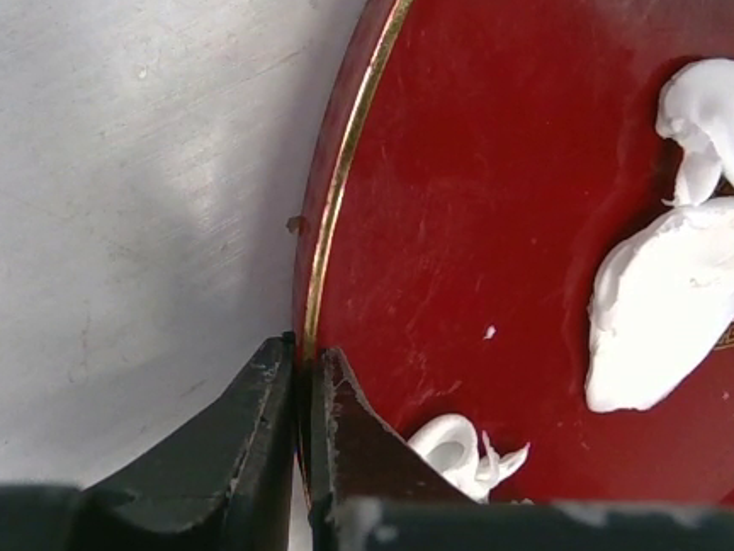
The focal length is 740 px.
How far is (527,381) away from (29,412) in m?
0.118

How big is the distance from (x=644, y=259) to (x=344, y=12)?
9.8 centimetres

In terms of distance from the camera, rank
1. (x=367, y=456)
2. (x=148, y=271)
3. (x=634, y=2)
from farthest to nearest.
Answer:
(x=634, y=2), (x=148, y=271), (x=367, y=456)

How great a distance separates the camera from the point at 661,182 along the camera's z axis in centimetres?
18.7

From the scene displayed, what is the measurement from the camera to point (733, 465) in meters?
0.250

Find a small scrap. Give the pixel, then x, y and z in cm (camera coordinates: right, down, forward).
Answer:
(454, 451), at (2.1, 4.3, 18.1)

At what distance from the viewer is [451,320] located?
169 mm

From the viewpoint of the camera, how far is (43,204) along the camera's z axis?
4.79 inches

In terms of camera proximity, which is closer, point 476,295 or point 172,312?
point 172,312

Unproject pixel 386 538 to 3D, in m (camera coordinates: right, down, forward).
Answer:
(0.001, 0.011, 0.032)

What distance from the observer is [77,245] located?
0.417 ft

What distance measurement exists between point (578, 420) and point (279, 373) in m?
0.113

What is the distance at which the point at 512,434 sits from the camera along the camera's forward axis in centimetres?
19.4

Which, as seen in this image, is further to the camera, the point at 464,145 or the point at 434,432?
the point at 434,432

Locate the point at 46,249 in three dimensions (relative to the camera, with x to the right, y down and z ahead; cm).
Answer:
(-5.6, -0.5, 12.5)

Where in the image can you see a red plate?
(466, 114)

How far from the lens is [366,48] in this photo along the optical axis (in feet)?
0.396

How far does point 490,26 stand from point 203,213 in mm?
67

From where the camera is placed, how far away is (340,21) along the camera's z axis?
135 mm
